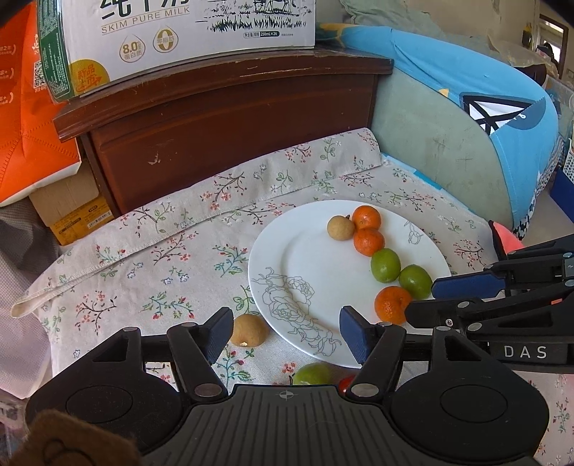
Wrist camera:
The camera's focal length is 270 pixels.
### Is the distance from the camera to the wooden cabinet at [230, 118] smaller than the distance from the camera to pixel [201, 414]? True or false?
False.

### Pixel [386, 188] farther than pixel [282, 237] by?
3.8 inches.

### Where along the depth axis is pixel [510, 185], counting from the camera?
11.0 inches.

### Of pixel [307, 23] and pixel [216, 284], which sits deeper in the scene?
Pixel [307, 23].

### Pixel [412, 242] from pixel [216, 284], distance?
8.5 inches.

### depth of pixel [412, 242]
11.0 inches.

